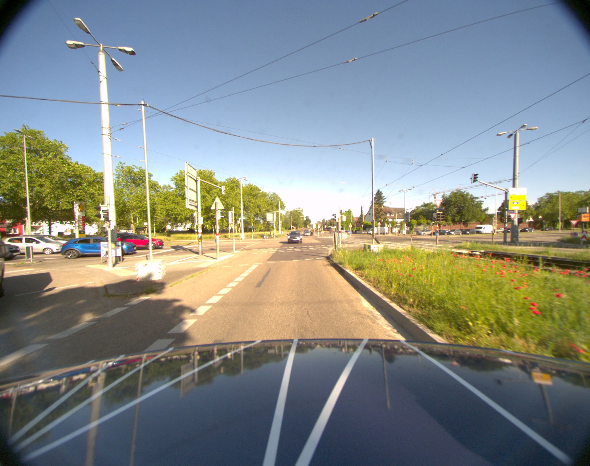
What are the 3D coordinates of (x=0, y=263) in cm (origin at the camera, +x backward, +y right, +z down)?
(-421, -601, 57)

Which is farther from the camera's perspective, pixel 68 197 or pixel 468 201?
pixel 468 201

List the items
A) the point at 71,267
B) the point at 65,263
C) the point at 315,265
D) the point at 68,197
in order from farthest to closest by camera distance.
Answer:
the point at 68,197 > the point at 65,263 > the point at 71,267 > the point at 315,265

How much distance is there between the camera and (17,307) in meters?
5.31

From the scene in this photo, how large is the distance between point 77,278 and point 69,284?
124cm

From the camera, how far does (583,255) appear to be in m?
9.20

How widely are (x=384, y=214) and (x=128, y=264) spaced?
74971 millimetres

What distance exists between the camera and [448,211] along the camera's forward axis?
70039 millimetres

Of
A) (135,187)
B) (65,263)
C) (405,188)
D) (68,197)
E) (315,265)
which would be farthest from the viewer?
(405,188)

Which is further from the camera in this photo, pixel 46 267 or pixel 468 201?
pixel 468 201

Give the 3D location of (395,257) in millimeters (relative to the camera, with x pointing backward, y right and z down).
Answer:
(-9156, 4381, 960)

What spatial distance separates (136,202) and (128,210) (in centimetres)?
218

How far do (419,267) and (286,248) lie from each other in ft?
47.7

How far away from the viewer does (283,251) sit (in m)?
17.0

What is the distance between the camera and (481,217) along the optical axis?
74.2m

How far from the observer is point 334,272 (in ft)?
27.1

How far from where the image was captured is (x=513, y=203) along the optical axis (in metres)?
22.9

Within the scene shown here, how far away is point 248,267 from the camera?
1016 cm

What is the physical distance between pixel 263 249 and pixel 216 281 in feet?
37.3

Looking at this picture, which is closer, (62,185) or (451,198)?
(62,185)

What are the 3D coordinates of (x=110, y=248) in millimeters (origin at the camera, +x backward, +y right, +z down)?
(-10074, -9001, 619)

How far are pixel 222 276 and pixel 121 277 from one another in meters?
4.42

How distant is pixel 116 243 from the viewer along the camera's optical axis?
12283mm
